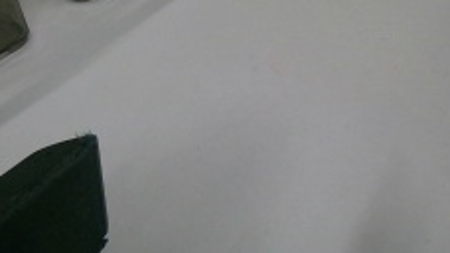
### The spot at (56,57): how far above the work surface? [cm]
~0.0 cm.

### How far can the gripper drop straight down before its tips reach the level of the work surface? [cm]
~4.7 cm.

